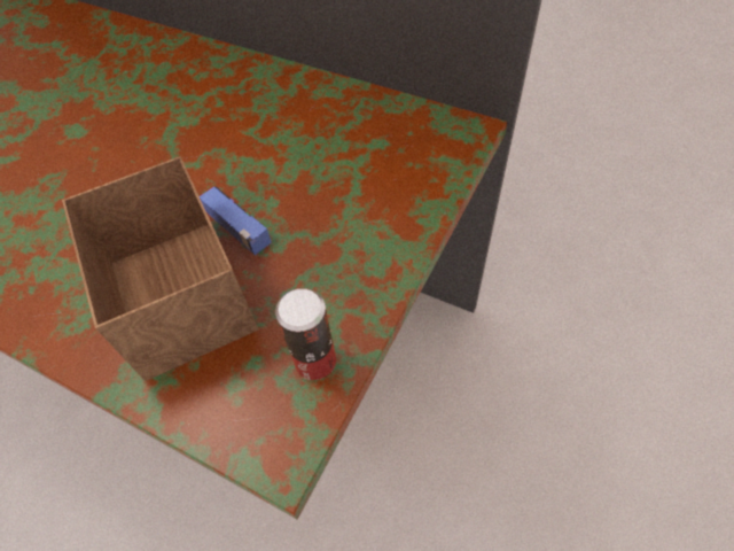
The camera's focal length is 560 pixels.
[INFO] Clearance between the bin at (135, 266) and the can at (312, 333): 66 millimeters
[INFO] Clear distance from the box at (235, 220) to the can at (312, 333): 170 millimeters
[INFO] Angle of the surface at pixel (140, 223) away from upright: 0 degrees
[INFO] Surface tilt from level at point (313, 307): 1 degree
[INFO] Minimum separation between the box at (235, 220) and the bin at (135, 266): 9 millimeters
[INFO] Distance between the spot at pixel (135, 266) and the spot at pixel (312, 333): 352 millimeters
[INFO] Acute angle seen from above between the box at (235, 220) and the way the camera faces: 41 degrees
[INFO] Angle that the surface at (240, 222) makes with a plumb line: 89 degrees
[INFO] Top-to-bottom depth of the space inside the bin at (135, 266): 135 millimeters
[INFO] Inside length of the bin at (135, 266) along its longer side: 202 millimeters
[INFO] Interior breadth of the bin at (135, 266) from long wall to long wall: 148 millimeters
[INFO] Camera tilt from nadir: 34 degrees
